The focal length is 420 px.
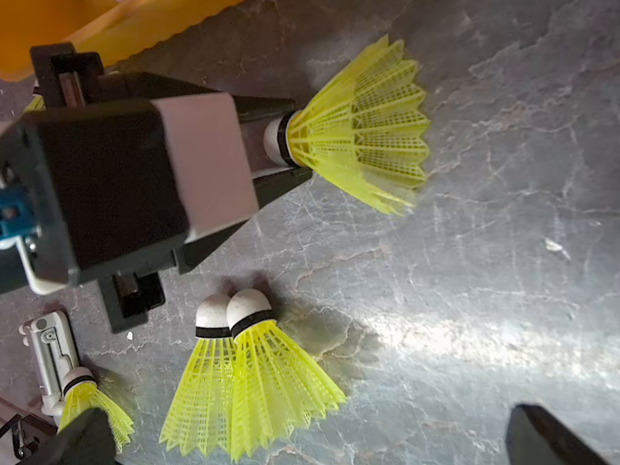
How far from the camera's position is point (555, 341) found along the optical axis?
17.5cm

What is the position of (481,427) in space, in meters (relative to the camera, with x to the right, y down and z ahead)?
(0.079, 0.083, 0.200)

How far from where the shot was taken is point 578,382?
0.566ft

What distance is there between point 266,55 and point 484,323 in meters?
0.17

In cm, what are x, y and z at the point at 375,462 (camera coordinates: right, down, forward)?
(3.6, 11.6, 23.8)

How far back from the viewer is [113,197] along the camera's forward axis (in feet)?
0.27

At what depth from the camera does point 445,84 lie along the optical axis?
0.18m

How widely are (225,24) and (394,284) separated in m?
0.17

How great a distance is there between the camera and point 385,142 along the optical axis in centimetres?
18.1

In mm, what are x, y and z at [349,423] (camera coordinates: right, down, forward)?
(22, 100, 244)

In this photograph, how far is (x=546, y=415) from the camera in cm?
9.5

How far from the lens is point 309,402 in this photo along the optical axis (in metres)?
0.21

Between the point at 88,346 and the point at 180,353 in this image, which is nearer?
the point at 180,353

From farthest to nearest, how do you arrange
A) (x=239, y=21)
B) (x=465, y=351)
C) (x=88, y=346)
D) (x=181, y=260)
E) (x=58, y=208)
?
(x=88, y=346) > (x=239, y=21) > (x=465, y=351) > (x=181, y=260) > (x=58, y=208)

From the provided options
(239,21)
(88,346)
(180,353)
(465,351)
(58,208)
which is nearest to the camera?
(58,208)

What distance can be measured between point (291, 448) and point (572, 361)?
174mm

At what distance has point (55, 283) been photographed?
0.280 ft

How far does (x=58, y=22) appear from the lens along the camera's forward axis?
30.9cm

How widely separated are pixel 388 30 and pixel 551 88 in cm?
7.3

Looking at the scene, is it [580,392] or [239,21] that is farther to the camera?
[239,21]

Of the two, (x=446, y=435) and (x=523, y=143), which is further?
(x=446, y=435)

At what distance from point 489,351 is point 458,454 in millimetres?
54

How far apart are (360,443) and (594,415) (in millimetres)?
118
